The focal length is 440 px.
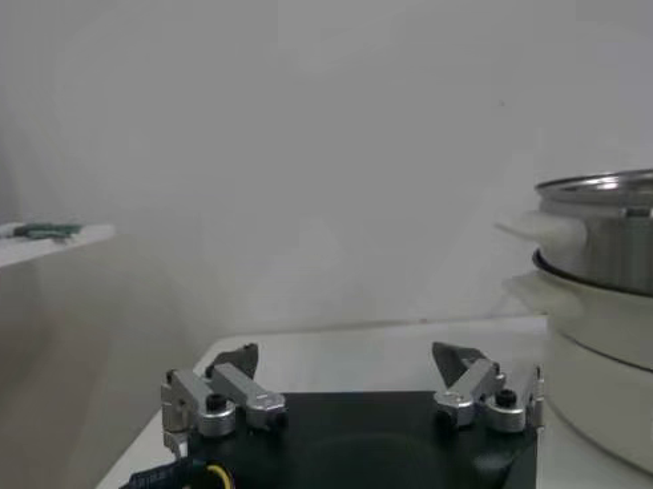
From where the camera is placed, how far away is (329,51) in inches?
25.63

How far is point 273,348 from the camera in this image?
2.124ft

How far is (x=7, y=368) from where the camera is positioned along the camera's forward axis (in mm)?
773

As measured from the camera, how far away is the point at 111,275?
73.2 centimetres

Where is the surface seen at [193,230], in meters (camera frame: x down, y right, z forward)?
(-0.023, -0.216, 0.710)

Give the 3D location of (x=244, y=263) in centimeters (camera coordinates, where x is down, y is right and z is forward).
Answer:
(3.1, -13.4, 71.2)

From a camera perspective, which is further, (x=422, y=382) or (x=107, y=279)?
(x=107, y=279)

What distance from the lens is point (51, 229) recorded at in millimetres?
506

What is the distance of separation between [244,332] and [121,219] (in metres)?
0.27

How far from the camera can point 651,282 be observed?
30.2 cm

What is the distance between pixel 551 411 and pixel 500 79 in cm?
45.6

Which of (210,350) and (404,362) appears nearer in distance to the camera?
(404,362)

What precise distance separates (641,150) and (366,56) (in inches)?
16.58

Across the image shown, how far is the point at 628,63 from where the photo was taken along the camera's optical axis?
622 mm

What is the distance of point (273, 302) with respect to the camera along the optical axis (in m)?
0.72

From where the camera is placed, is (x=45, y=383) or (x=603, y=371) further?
(x=45, y=383)

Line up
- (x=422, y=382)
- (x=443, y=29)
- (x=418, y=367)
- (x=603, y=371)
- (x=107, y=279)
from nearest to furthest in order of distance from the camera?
1. (x=603, y=371)
2. (x=422, y=382)
3. (x=418, y=367)
4. (x=443, y=29)
5. (x=107, y=279)

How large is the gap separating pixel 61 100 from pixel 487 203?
0.69m

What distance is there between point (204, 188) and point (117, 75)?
0.719ft

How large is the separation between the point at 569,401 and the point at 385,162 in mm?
407

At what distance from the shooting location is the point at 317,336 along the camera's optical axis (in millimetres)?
681

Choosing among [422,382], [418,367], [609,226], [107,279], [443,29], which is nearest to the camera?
[609,226]

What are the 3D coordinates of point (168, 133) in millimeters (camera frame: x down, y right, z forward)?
(-175, -249, 688)
